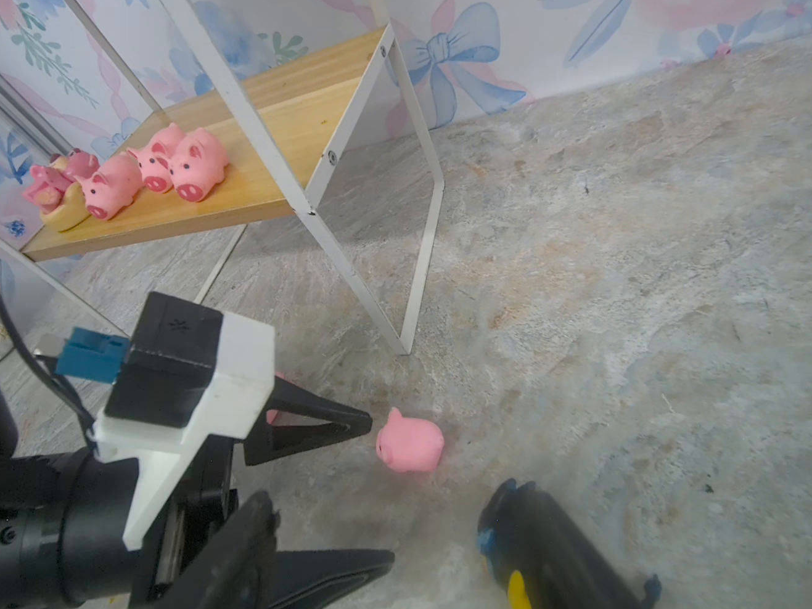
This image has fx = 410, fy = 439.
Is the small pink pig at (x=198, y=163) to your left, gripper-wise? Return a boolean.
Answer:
true
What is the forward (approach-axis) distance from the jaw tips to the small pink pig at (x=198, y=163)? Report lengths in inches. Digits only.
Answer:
7.6
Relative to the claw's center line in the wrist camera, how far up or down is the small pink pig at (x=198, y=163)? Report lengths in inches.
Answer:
1.3 up
